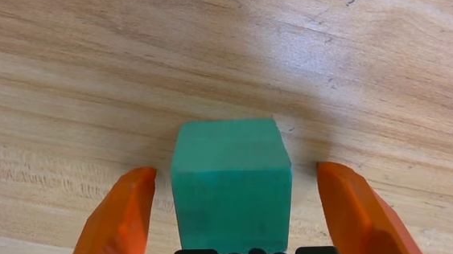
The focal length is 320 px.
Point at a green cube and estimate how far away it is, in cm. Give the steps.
Pixel: (230, 168)
Endpoints: (173, 190), (291, 184)
Apparent size = sqrt((291 - 173)**2 + (190 - 184)**2) = 118 px
Real size ~ 3.9 cm
Depth = focal length * real size / apparent size = 320 * 3.9 / 118 = 10.6 cm
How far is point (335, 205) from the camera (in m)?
0.12
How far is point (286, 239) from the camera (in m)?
0.12
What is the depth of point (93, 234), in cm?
9.6
